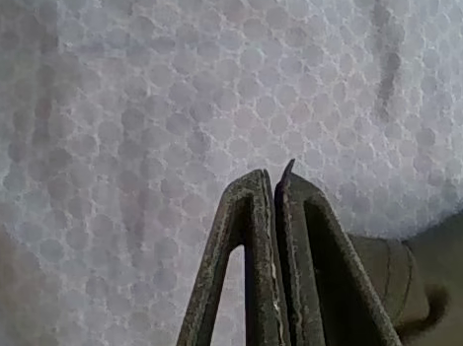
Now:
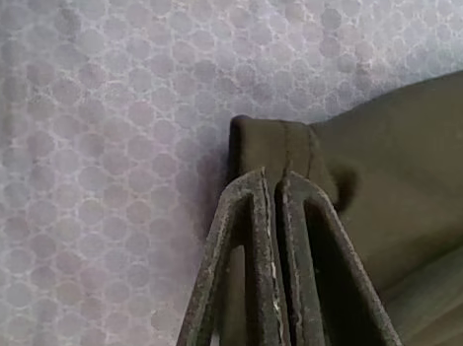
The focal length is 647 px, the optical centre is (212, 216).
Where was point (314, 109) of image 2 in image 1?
[406, 221]
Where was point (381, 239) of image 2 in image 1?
[460, 343]
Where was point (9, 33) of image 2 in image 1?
[147, 150]
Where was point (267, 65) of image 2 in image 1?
[366, 180]
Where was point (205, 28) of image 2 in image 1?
[316, 147]
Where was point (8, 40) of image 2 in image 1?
[146, 157]
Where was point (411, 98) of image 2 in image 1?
out of view
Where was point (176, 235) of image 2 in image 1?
hidden
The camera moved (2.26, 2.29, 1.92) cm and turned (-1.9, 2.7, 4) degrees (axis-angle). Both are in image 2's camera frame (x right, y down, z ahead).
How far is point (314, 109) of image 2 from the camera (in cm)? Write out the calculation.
Match in image 1: (406, 221)
Lens distortion: small
Without the rotation = (406, 221) rotated by (1.9, -2.7, -4) degrees = (372, 187)
Shift in y = 187 - 109 = 78 px
Pixels from centre = 187 - 216 = -29 px
Depth = (focal length · move down - pixels from centre · move ahead) / shift = (647 · 2.29 - (-29) · 1.92) / 78 = (1481.63 - (-55.68)) / 78 = 1537.31 / 78 = 19.7 cm
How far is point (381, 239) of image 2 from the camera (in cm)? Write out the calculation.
Match in image 1: (460, 343)
Lens distortion: small
Without the rotation = (460, 343) rotated by (1.9, -2.7, -4) degrees = (432, 303)
Shift in y = 303 - 239 = 64 px
Pixels from centre = 303 - 216 = 87 px
Depth = (focal length · move down - pixels from centre · move ahead) / shift = (647 · 2.29 - 87 · 1.92) / 64 = (1481.63 - 167.04) / 64 = 1314.59 / 64 = 20.5 cm
